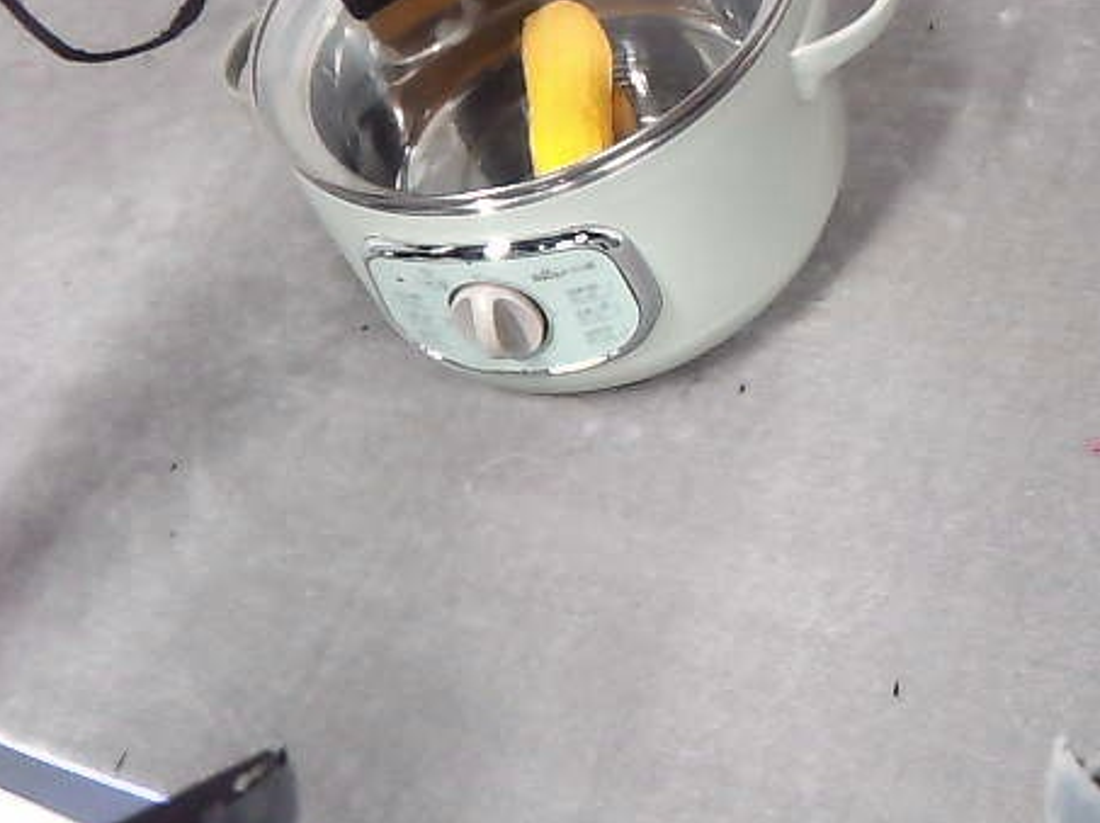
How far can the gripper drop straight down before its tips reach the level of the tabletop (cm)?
Approx. 28.3 centimeters.

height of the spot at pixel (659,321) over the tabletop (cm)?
Approx. 5.2 centimeters.

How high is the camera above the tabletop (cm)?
Approx. 41.1 centimeters.

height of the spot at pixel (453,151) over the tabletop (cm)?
Approx. 5.0 centimeters.

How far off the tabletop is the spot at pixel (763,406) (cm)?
Approx. 0.0 centimeters.

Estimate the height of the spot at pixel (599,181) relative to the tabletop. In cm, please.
Approx. 12.7 centimeters.

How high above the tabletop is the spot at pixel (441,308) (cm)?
Approx. 8.5 centimeters.

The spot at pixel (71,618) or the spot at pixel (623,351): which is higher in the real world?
The spot at pixel (623,351).

